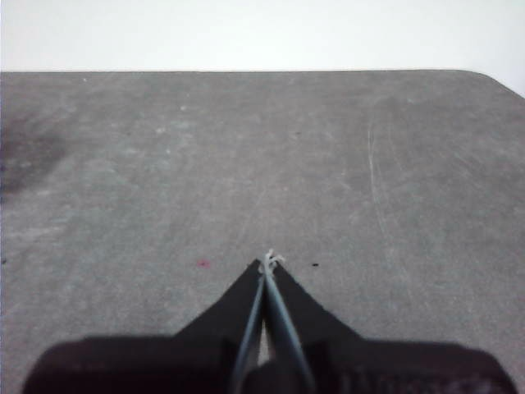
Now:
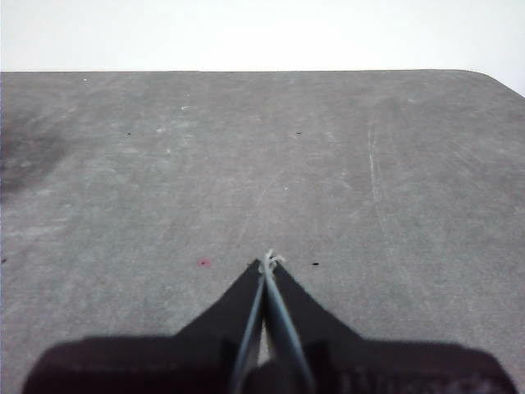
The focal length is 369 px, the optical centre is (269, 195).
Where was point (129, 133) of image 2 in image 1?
[128, 133]
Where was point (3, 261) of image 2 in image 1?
[3, 262]
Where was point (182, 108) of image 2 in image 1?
[182, 108]
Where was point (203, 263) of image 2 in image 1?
[202, 263]
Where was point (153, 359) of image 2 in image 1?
on the gripper
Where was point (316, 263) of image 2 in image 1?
[316, 264]
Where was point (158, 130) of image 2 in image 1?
[158, 131]
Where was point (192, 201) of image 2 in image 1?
[192, 202]
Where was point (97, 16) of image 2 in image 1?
[96, 16]
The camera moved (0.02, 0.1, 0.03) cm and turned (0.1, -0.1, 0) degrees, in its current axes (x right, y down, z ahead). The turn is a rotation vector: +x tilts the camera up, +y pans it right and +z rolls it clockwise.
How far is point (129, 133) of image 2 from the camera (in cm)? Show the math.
Same point in image 1: (128, 133)
Lens distortion: small
With the camera's turn undone = (128, 133) rotated by (-0.1, 0.1, 0) degrees = (129, 134)
Shift in y = 134 - 133 = 1 px, too small to triangulate
Depth ≈ 49.0 cm
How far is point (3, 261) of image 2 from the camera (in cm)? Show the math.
Same point in image 1: (3, 262)
Lens distortion: small
With the camera's turn undone = (3, 262) rotated by (-0.1, 0.1, 0) degrees = (4, 263)
Shift in y = 263 - 261 = 2 px, too small to triangulate
Depth ≈ 29.4 cm
